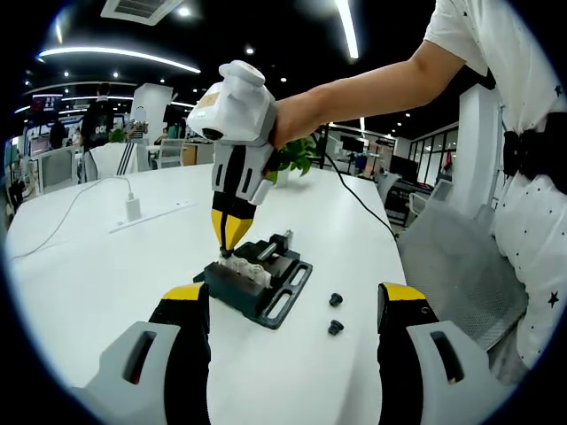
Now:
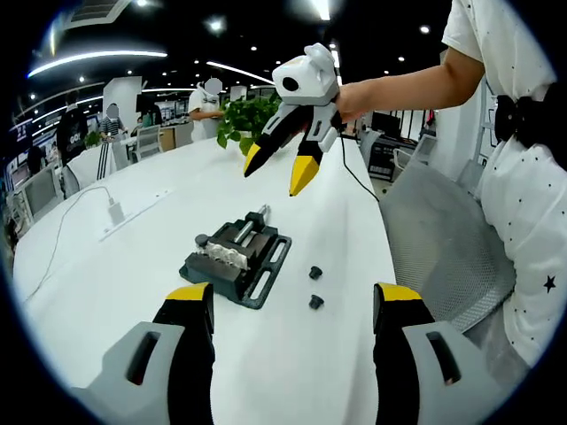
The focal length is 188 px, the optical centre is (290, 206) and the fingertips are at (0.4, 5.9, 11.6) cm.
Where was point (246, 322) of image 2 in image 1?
[262, 340]
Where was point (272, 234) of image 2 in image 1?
[294, 258]
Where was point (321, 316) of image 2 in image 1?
[340, 342]
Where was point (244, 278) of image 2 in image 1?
[264, 296]
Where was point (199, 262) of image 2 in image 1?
[220, 272]
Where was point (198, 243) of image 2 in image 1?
[222, 253]
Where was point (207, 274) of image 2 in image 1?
[227, 286]
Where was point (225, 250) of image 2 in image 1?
[249, 265]
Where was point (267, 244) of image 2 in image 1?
[290, 267]
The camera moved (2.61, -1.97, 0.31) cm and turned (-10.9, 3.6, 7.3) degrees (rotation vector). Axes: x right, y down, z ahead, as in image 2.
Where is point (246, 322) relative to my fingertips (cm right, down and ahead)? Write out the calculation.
Same point in image 1: (262, 340)
Lens distortion: too large to triangulate
Estimated depth: about 18.7 cm
Right of the camera: about -5.2 cm
Down from the camera: about 13.8 cm
From the fingertips = (right, down, depth) - fingertips = (-5.2, 13.8, 18.7) - (0.4, 5.9, 11.6) = (-5.6, 7.9, 7.1) cm
Between the fingers? no
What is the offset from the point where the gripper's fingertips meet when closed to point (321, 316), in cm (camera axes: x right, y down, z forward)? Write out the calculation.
Same point in image 1: (340, 342)
Lens distortion: too large to triangulate
Estimated depth: about 20.1 cm
Right of the camera: about 3.9 cm
Down from the camera: about 13.7 cm
From the fingertips = (right, down, depth) - fingertips = (3.9, 13.7, 20.1) - (0.4, 5.9, 11.6) = (3.5, 7.8, 8.5) cm
Between the fingers? no
